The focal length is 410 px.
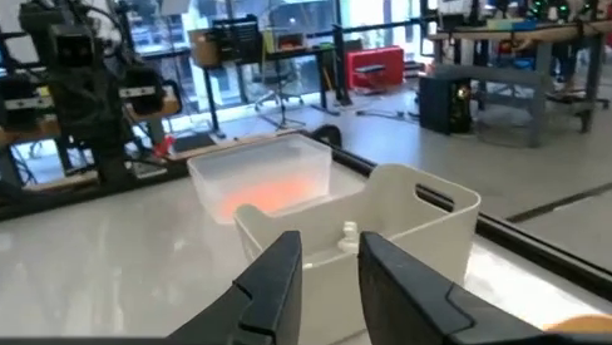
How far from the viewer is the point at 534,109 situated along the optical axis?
3.06 m

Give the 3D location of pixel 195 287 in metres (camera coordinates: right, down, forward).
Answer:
(-0.113, 0.117, 0.408)

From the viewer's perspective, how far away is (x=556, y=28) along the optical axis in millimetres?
2959

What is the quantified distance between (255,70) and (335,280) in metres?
4.44

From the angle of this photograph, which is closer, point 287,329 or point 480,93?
point 287,329

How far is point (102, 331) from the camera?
1.171 feet

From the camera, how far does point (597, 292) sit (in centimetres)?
33.8

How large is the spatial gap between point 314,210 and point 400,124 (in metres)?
3.68

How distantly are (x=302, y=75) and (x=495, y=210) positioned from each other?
10.167 ft

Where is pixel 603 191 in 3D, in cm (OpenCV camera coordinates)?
(172.2, 11.0, 236.4)

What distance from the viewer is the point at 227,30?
384.2 centimetres

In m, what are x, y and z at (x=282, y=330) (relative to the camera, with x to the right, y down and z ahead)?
(-0.004, 0.025, 0.063)

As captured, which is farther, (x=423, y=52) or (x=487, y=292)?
(x=423, y=52)

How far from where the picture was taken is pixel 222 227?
52.6 centimetres

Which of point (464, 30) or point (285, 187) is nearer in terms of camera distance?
point (285, 187)

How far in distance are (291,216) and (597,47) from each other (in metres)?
3.85

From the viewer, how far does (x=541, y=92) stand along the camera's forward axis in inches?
118.74

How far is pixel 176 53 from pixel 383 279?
4425mm

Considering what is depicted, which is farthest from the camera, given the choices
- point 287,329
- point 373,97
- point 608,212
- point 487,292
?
point 373,97

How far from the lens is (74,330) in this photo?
360 mm

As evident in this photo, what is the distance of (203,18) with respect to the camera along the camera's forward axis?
4.39 m

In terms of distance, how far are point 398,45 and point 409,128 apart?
1893 millimetres

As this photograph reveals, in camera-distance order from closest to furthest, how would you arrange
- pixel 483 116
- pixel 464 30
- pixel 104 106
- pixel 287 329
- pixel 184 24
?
1. pixel 287 329
2. pixel 104 106
3. pixel 464 30
4. pixel 483 116
5. pixel 184 24
